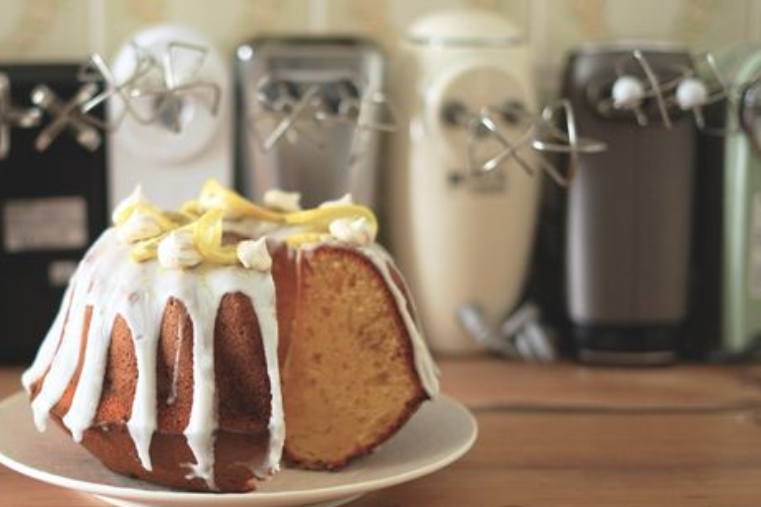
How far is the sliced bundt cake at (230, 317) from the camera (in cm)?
80.8
